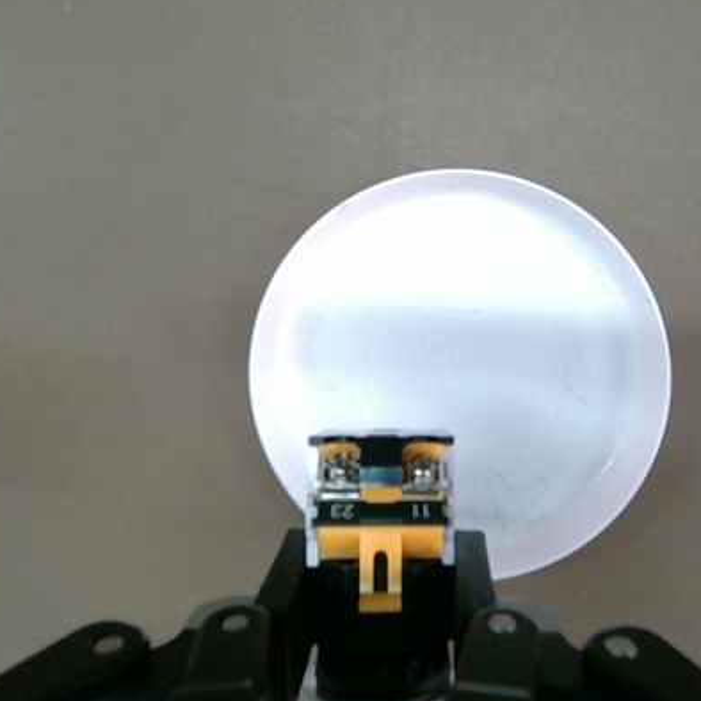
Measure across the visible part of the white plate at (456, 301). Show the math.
Actual size ≈ 18.3 cm
Edges: (267, 290), (660, 433)
Apparent size = √((660 - 267)² + (433 - 290)²) = 418 px
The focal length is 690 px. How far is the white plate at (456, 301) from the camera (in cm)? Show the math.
Distance = focal length × actual size / apparent size = 690 × 18.3 / 418 = 30.2 cm
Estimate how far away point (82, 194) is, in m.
0.327
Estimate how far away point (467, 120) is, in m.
0.305
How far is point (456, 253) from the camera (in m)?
0.302
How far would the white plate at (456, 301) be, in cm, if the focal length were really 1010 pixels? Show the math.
Distance = focal length × actual size / apparent size = 1010 × 18.3 / 418 = 44.2 cm
